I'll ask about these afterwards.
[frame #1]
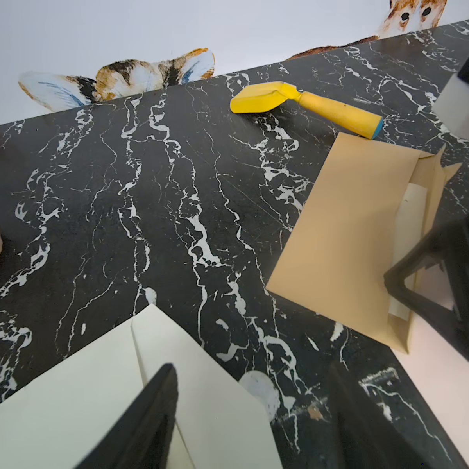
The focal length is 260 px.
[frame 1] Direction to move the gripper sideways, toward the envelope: right.
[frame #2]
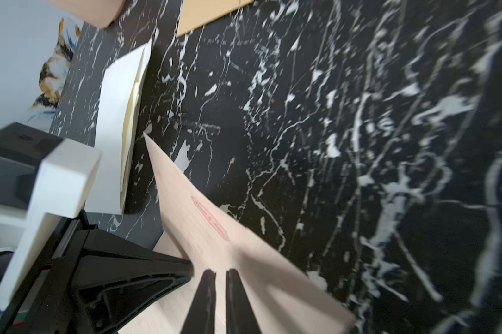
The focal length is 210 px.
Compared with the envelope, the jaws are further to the right in the image.
